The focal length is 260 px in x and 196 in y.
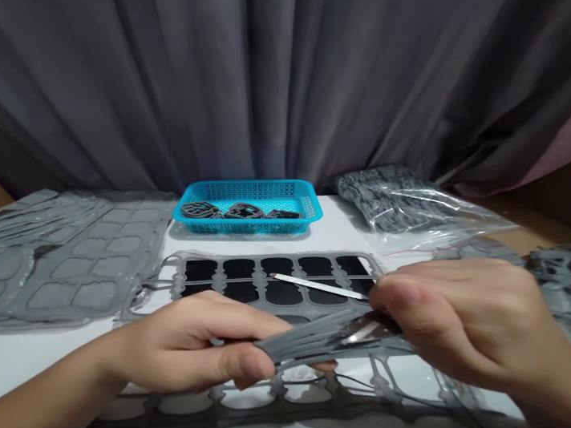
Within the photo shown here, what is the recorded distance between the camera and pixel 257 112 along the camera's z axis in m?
0.490

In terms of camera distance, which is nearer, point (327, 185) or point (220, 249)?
point (220, 249)

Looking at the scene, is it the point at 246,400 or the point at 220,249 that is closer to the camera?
the point at 246,400

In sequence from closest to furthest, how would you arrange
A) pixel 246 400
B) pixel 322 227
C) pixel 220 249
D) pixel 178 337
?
pixel 178 337, pixel 246 400, pixel 220 249, pixel 322 227

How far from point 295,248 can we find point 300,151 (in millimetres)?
301

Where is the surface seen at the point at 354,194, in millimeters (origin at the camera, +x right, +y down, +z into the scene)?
(141, -53, 582)

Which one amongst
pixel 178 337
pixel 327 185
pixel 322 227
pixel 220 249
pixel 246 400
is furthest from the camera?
pixel 327 185

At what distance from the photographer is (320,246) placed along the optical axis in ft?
1.585

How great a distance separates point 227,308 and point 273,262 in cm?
31.8

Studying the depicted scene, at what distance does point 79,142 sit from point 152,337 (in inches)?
22.56

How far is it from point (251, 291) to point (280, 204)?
318 mm

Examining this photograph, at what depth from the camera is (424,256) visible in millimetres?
475

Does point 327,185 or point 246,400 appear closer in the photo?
point 246,400

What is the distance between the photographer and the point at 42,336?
0.871 ft

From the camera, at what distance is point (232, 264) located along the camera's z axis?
0.417 m

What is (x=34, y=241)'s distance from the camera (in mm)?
388

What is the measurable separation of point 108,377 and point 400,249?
480 mm

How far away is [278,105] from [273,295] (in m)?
0.430

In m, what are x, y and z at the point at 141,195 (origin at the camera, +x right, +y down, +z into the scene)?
(-0.352, -0.060, 0.591)

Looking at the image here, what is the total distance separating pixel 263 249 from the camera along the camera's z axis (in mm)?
464

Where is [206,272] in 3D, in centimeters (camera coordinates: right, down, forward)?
(-12.9, 12.7, 39.6)

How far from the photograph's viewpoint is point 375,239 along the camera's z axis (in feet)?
1.653

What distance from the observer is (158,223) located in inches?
19.14
